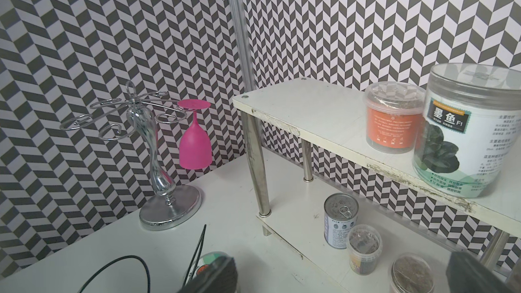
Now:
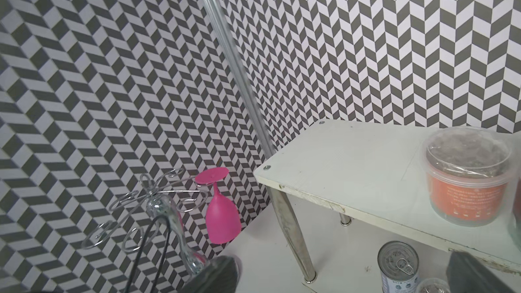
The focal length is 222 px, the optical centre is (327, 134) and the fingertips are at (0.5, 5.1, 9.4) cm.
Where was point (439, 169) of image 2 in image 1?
[371, 100]
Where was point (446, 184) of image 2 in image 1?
[374, 112]
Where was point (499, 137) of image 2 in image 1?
[414, 87]
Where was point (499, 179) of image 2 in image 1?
[409, 110]
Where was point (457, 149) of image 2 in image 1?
[388, 90]
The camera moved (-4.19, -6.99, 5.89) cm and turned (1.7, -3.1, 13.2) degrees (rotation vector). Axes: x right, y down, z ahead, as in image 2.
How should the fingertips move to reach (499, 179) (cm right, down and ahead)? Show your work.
Match in image 1: (409, 110)
Lens distortion: small
Corrected for the turn = (409, 110) rotated by (-1.7, 3.1, -13.2) degrees = (415, 96)
Disparity in x = 415 - 499 = -84 px
Pixels from centre = 415 - 327 = 88 px
Depth = (focal length · move right - pixels from centre · move ahead) / disparity = (222 · (-4.19) - 88 · 5.89) / (-84) = (-930.18 - 518.32) / (-84) = -1448.5 / (-84) = 17.2 cm
Right of the camera ≈ 13.3 cm
Down from the camera ≈ 3.3 cm
Offset = (right, down, depth) - fingertips = (13.3, 3.3, 17.2) - (0.5, 5.1, 9.4) = (12.8, -1.8, 7.8) cm
Would the fingertips close on that exact spot? no
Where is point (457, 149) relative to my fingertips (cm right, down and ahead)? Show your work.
Match in image 1: (388, 90)
Lens distortion: small, but non-square pixels can throw off triangulation
Depth ≈ 20.4 cm
Right of the camera = (x - centre x) · depth / focal length = (457 - 327) · 20.4 / 222 = 11.9 cm
Down from the camera = (y - centre y) · depth / focal length = (149 - 134) · 20.4 / 222 = 1.4 cm
Offset = (right, down, depth) - fingertips = (11.9, 1.4, 20.4) - (0.5, 5.1, 9.4) = (11.4, -3.7, 11.0) cm
Would the fingertips close on that exact spot? no
